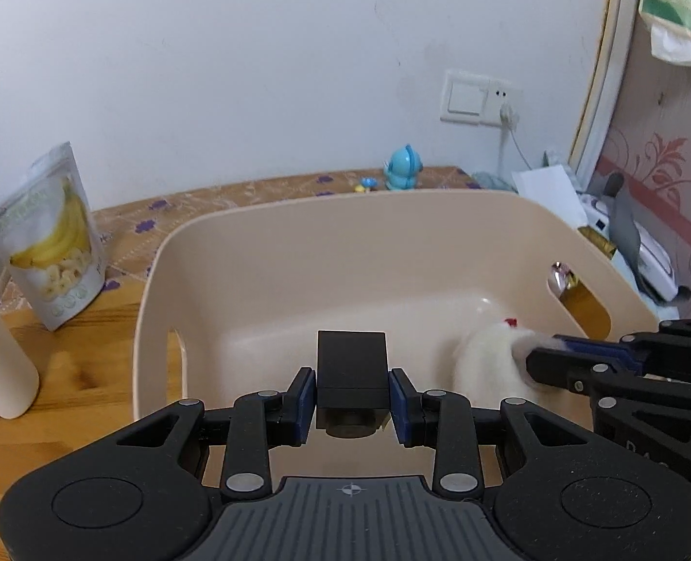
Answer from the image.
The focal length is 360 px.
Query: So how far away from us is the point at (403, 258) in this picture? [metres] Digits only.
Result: 0.286
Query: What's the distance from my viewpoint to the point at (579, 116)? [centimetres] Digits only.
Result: 61.7
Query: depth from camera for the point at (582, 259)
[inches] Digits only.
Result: 9.2
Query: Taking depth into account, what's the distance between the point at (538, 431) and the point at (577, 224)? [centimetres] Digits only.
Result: 35.8
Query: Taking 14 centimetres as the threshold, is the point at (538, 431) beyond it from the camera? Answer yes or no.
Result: No.
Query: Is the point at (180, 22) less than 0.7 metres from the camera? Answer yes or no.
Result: Yes.
